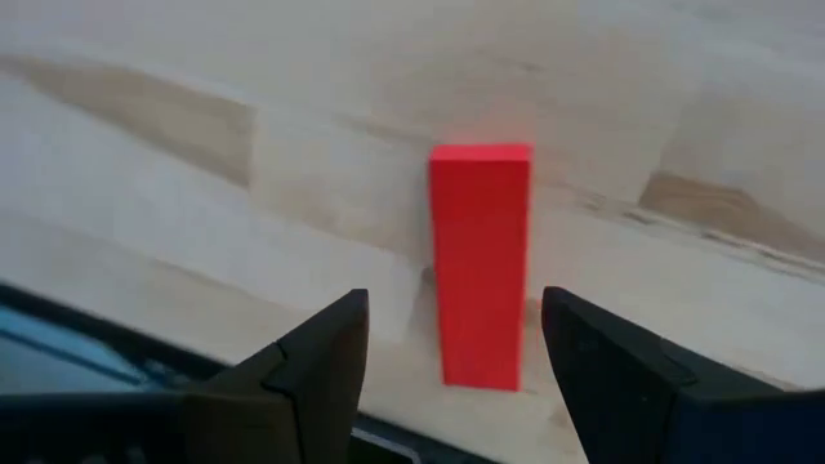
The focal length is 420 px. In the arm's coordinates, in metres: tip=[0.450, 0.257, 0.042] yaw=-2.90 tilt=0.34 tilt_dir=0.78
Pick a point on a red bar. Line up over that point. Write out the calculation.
Red bar: pixel (480, 173)
Spot straight below the gripper: (478, 252)
Error right in the image ≈ -0.001 m
Error up in the image ≈ 0.026 m
Image right, in the arm's axes = (cos(yaw), sin(yaw)) = (cos(-2.90), sin(-2.90)) = (-0.971, -0.239)
Image up, in the arm's axes = (-sin(yaw), cos(yaw)) = (0.239, -0.971)
Move = error right × image right + error up × image up = -0.001 × (-0.971, -0.239) + 0.026 × (0.239, -0.971) = (0.007, -0.025) m
Target = tip + move = (0.450, 0.257) + (0.007, -0.025) = (0.457, 0.232) m
Distance to move = √(0.007² + (-0.025)²) = 0.026 m
Lined up already (within 0.02 m)? 0.026 ≥ 0.02, so no
